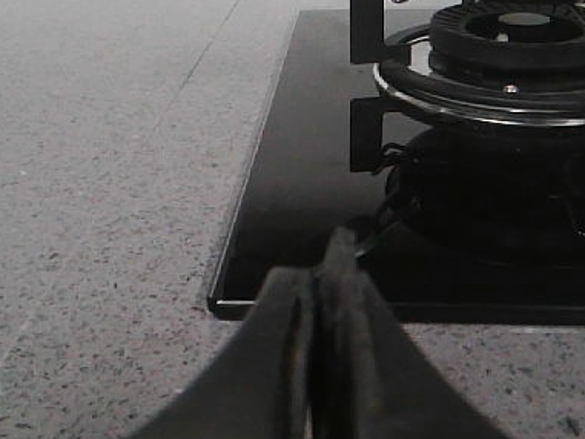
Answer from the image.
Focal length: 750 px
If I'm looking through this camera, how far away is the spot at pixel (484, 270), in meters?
0.267 meters
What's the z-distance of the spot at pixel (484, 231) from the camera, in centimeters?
29.0 centimeters
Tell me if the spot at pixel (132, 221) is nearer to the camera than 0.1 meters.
no
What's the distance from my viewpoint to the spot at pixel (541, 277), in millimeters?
262 millimeters
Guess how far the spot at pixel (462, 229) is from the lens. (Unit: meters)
0.292 meters
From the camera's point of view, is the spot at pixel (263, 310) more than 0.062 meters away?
yes
